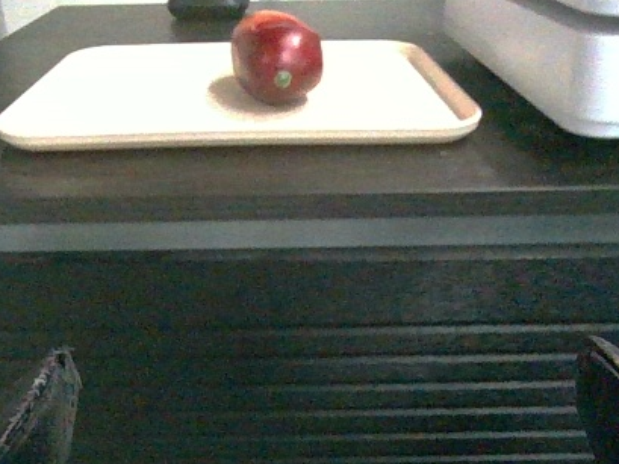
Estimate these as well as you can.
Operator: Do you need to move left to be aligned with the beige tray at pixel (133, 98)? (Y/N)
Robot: Y
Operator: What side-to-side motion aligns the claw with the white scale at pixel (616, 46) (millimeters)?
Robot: Should be 168 mm to the right.
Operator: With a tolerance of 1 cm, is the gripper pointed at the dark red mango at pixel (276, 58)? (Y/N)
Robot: N
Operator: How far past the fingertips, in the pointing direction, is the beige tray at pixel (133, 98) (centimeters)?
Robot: Still 37.3 cm.
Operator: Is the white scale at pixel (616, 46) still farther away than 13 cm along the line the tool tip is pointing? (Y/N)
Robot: Y
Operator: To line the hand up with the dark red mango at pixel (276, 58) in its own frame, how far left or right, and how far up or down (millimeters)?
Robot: Shift 2 mm to the left and 30 mm down.
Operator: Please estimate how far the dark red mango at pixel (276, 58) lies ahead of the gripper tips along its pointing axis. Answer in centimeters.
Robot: 32.9 cm along the approach axis.
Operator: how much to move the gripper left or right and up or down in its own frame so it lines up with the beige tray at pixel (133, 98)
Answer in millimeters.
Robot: To line the gripper up with the beige tray at pixel (133, 98) in its own frame, it should move 108 mm to the left and 71 mm down.
